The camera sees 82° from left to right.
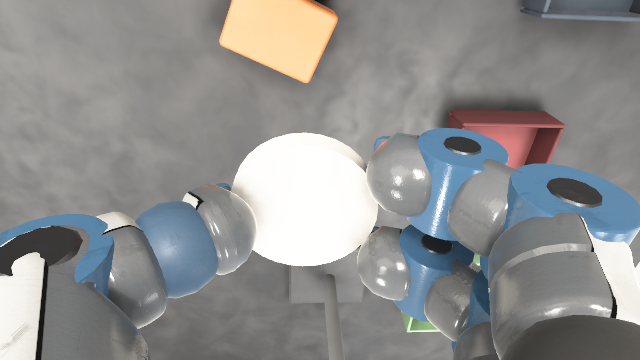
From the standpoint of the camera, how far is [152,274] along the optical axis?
78mm

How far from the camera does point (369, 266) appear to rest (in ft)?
0.350

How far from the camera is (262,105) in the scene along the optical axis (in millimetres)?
352

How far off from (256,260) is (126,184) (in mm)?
174

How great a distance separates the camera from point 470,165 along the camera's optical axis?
0.081 m

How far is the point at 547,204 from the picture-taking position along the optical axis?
0.068 meters

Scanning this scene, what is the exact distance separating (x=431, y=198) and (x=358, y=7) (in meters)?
0.269

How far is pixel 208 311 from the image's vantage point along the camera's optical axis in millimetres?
507

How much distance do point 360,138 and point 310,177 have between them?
0.926ft

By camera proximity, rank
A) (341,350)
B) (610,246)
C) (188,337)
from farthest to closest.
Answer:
(188,337) → (341,350) → (610,246)

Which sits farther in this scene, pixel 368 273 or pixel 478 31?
pixel 478 31

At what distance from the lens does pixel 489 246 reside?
0.259 ft

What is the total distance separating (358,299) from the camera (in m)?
0.492

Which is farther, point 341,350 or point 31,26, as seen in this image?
point 341,350

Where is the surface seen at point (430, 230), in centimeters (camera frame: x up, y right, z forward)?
(-1.3, 2.8, 9.2)

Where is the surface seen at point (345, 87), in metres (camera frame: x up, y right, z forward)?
(0.088, 0.024, 0.347)

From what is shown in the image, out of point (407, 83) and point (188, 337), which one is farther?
point (188, 337)

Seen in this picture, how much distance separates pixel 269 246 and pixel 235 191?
22 mm

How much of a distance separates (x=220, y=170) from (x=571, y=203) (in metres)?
0.354

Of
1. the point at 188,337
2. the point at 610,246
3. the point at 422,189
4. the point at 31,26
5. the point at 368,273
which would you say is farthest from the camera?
the point at 188,337

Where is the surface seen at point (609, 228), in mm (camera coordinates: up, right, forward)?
(-8, 50, 63)

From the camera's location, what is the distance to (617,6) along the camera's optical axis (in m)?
0.317

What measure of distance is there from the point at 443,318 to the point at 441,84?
0.298 meters
